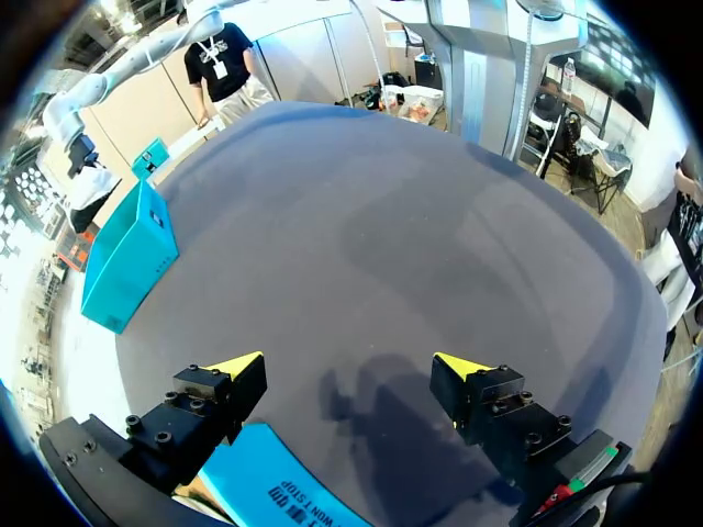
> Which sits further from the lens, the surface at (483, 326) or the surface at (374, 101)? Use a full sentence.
Of the surface at (374, 101) and the surface at (483, 326), the one sitting further away is the surface at (374, 101).
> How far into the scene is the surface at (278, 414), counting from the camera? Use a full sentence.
The distance from the camera to the surface at (278, 414) is 238 millimetres.
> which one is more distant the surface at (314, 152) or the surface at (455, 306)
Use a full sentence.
In this photo, of the surface at (314, 152) and the surface at (455, 306), the more distant one is the surface at (314, 152).
